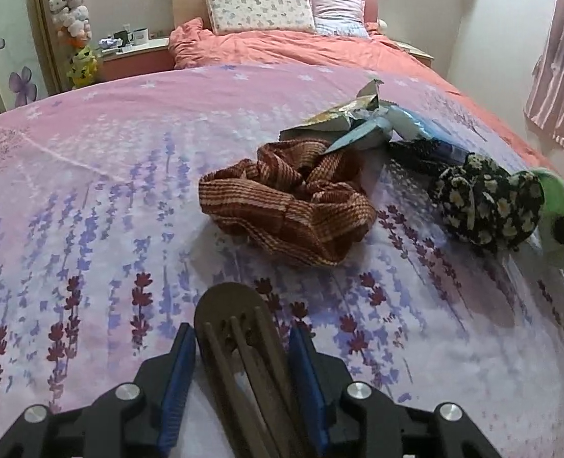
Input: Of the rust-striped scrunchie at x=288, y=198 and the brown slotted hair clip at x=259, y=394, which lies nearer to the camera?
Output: brown slotted hair clip
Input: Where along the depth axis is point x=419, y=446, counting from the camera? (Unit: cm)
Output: 6.2
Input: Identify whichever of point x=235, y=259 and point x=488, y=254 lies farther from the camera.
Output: point x=488, y=254
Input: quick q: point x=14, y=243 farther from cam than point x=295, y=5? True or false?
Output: False
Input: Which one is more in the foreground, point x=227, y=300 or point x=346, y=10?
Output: point x=227, y=300
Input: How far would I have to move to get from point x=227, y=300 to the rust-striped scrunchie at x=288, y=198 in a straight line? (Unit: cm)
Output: 5.1
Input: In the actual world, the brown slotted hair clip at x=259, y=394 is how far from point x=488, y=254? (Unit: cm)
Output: 17.2
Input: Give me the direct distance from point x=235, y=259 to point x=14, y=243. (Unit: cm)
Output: 14.2
